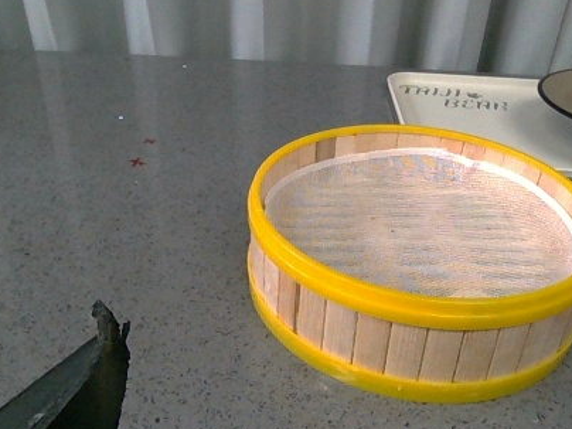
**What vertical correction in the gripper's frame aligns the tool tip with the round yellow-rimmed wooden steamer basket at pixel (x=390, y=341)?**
Down 12.0 centimetres.

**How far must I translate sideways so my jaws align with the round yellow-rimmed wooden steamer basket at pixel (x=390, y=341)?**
Right 3.3 centimetres.

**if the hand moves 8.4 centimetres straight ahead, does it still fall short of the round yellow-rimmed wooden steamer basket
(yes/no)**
Yes.

